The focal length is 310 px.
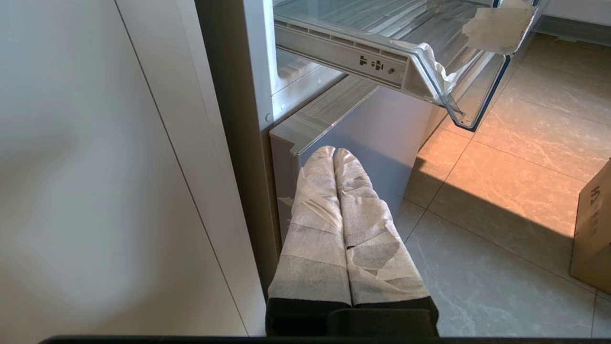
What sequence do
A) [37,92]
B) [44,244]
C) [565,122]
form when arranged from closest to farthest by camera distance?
[37,92] < [44,244] < [565,122]

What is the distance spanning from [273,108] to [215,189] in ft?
0.420

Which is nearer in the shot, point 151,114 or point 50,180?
point 50,180

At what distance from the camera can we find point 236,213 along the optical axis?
18.30 inches

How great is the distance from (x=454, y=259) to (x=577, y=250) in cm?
44.4

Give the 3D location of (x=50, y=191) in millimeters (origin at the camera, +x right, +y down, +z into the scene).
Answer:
(-198, 11, 240)

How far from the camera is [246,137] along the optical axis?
1.323 feet

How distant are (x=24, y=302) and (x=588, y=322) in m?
1.418

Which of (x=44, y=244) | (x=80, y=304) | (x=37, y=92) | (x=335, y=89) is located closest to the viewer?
(x=37, y=92)

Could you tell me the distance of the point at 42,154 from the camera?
0.225 metres

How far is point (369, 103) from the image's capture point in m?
0.467

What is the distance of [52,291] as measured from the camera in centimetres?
27.6

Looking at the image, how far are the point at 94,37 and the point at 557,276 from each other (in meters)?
1.448

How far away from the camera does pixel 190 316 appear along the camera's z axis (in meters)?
0.479

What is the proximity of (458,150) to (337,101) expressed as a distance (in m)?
1.320

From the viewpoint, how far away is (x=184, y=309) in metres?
0.458

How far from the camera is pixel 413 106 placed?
686 mm

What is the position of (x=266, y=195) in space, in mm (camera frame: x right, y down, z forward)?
(-58, 27, 467)

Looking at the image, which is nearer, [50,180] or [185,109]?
[50,180]

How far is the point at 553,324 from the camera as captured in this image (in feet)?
3.250

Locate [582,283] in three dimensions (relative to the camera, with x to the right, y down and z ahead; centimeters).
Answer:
(98.2, 37.3, 108.5)

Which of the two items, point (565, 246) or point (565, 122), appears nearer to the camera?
point (565, 246)

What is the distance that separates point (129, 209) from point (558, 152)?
6.325 ft
